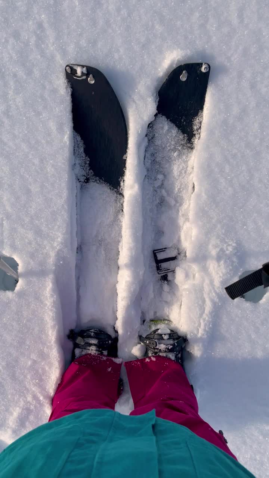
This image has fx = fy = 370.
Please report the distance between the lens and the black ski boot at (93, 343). 93.8 centimetres
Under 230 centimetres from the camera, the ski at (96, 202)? Yes
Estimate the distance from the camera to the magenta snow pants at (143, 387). 90.3 centimetres
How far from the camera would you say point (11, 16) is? 85.9 centimetres
